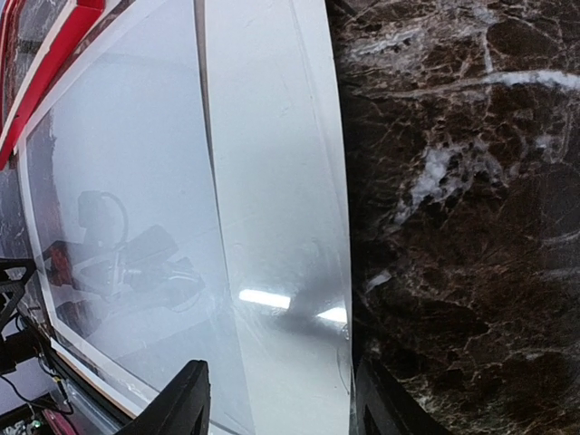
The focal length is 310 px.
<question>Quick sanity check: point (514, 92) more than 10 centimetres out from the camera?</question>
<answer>no</answer>
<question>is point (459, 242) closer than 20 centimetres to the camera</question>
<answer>yes</answer>
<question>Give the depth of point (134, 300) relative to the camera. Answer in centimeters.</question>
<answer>17.4</answer>
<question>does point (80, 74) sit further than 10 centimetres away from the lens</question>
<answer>yes</answer>
